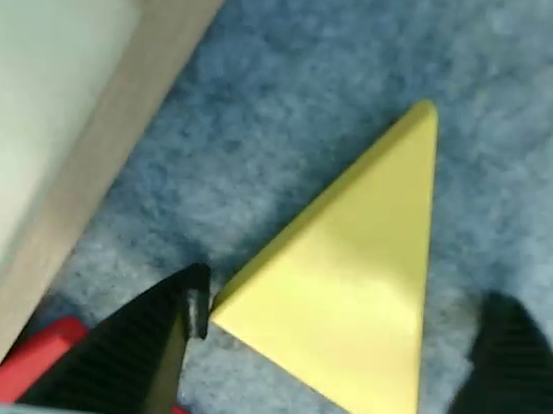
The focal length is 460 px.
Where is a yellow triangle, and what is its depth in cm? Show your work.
Location: (326, 302)
Edge pixels: (256, 256), (426, 269)
Apparent size = sqrt((426 - 256)^2 + (269 - 256)^2) = 170 px
True size ≈ 3.5 cm
Depth = focal length * true size / apparent size = 460 * 3.5 / 170 = 9.5 cm
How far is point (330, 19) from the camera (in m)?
0.082
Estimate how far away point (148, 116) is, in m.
0.085
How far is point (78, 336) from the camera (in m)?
0.123
